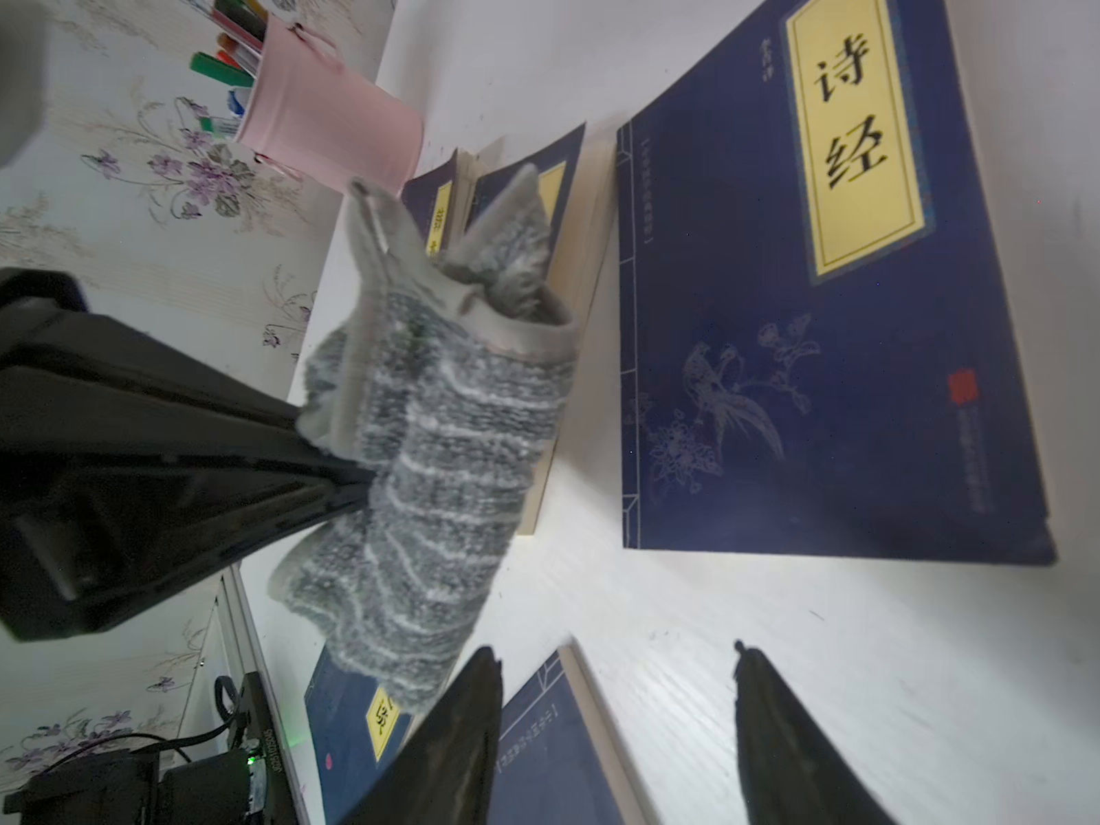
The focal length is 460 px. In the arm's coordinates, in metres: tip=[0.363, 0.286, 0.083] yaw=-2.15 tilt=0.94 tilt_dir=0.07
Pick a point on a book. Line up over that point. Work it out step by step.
Book: at (801, 358)
Spot straight below the gripper: (755, 620)
Offset right in the picture ≈ 0.027 m
Offset up in the picture ≈ 0.076 m
Picture right, in the arm's axes = (cos(yaw), sin(yaw)) = (cos(-2.15), sin(-2.15)) = (-0.547, -0.837)
Picture up, in the arm's axes = (-sin(yaw), cos(yaw)) = (0.837, -0.547)
Move = offset right · picture right + offset up · picture up = 0.027 · (-0.547, -0.837) + 0.076 · (0.837, -0.547) = (0.049, -0.064) m
Goal = tip + move = (0.363, 0.286) + (0.049, -0.064) = (0.412, 0.222) m
Distance to move = √(0.049² + (-0.064)²) = 0.081 m
Lined up before moving (within 0.02 m)? 0.081 ≥ 0.02, so no
